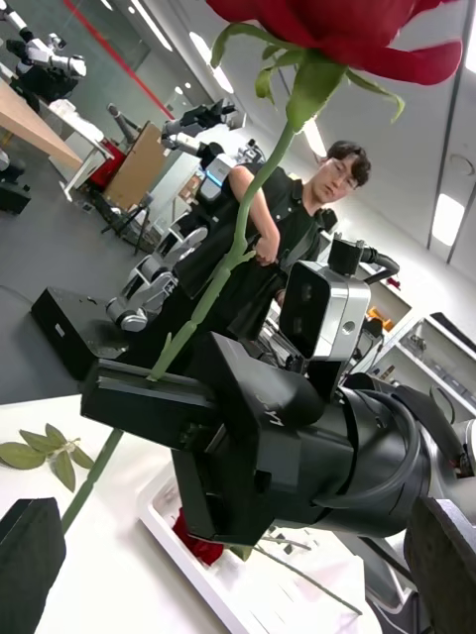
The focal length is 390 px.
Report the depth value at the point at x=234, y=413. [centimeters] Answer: 17.9 centimeters
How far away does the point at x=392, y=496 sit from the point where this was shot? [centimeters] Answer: 20.8 centimeters
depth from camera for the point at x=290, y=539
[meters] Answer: 0.758 meters
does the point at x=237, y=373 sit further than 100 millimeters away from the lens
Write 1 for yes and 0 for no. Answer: 1
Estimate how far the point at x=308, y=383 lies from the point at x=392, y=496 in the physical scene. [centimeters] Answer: 7.4 centimeters
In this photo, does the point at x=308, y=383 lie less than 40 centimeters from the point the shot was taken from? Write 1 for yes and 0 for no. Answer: 1
